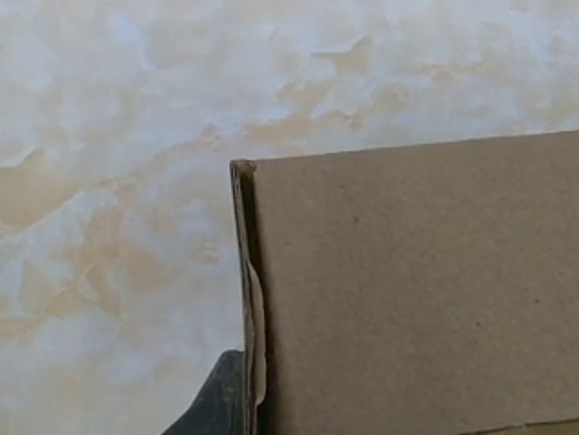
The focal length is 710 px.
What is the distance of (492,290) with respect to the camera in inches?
3.54

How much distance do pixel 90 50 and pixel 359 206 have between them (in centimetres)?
22.8

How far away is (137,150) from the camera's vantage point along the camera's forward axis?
0.295 metres

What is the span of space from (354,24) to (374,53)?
0.016m

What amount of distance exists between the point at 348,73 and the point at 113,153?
0.107m

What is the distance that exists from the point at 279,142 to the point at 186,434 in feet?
0.721

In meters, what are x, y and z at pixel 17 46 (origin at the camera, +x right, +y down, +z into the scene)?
(-0.112, -0.070, 0.293)

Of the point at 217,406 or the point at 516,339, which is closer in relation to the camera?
the point at 516,339

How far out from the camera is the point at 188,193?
295 millimetres

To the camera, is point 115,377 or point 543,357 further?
point 115,377

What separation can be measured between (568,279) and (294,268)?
0.035 m

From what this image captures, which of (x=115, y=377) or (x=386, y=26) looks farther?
(x=386, y=26)

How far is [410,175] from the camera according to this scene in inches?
4.12

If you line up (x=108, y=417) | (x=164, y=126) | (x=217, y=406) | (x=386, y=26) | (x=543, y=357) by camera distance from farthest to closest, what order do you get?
(x=386, y=26)
(x=164, y=126)
(x=108, y=417)
(x=217, y=406)
(x=543, y=357)

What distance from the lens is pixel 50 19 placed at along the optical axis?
0.976 ft

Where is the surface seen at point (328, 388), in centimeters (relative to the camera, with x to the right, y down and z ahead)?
(0.5, 2.0, 8.3)

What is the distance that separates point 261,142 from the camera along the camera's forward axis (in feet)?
0.999

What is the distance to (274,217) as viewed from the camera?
0.101 metres

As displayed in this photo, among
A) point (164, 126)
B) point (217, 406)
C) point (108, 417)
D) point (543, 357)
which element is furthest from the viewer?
point (164, 126)

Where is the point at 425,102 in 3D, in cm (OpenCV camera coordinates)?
(6.0, -5.0, 32.1)

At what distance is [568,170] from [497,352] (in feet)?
0.115

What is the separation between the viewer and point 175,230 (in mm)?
292

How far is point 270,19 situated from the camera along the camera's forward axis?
315 millimetres
